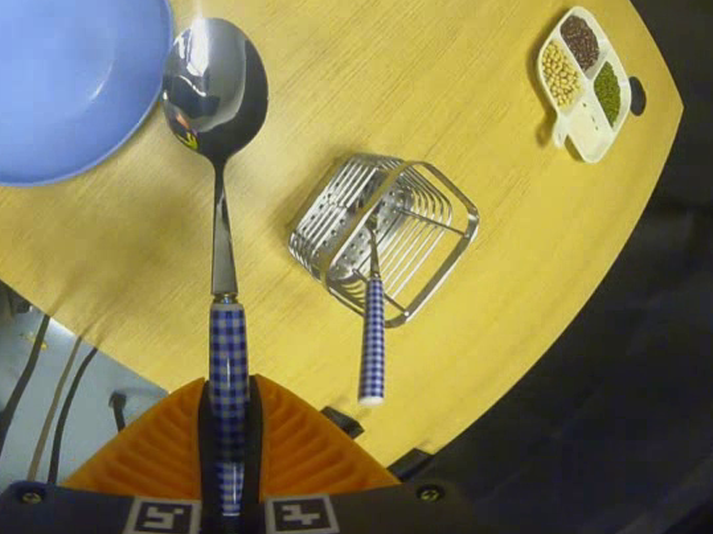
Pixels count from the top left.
Operator: For this image, is pixel x=127, y=311 less than 200 millimeters away from the camera? Answer in JSON.
Robot: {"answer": false}
Operator: Report the point-to-point distance between the blue plate at x=33, y=60 and pixel x=585, y=229. I need it in mm. Answer in JSON.
Robot: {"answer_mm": 583}
Operator: Camera-to-table at x=291, y=27 range? I need it in mm. Answer in JSON.
Robot: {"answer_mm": 278}
Operator: Please estimate how far the white divided dish at x=585, y=85 lies from pixel x=319, y=385. I need it in mm. Answer in JSON.
Robot: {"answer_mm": 452}
Operator: How far off is pixel x=557, y=283 from pixel x=385, y=496? I need it in mm. Answer in JSON.
Robot: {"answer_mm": 465}
